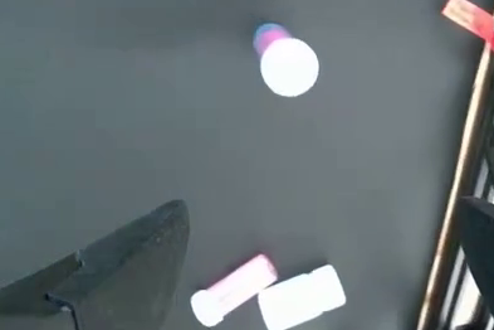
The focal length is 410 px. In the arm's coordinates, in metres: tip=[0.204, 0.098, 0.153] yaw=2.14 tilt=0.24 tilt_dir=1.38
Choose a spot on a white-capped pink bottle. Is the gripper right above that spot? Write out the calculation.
White-capped pink bottle: pixel (287, 63)
Where the gripper would land: (282, 89)
Offset right in the picture ~ 0.003 m
Offset up in the picture ~ 0.011 m
Picture right, in the arm's axes = (cos(yaw), sin(yaw)) = (cos(2.14), sin(2.14)) = (-0.539, 0.842)
Picture up, in the arm's axes = (-sin(yaw), cos(yaw)) = (-0.842, -0.539)
Move = offset right * picture right + offset up * picture up = 0.003 * (-0.539, 0.842) + 0.011 * (-0.842, -0.539) = (-0.011, -0.003) m
New position = tip + move = (0.204, 0.098) + (-0.011, -0.003) = (0.193, 0.095) m
Length of the move = sqrt((-0.011)**2 + (-0.003)**2) = 0.011 m
Lined up (within 0.02 m)? 0.011 < 0.02, so yes
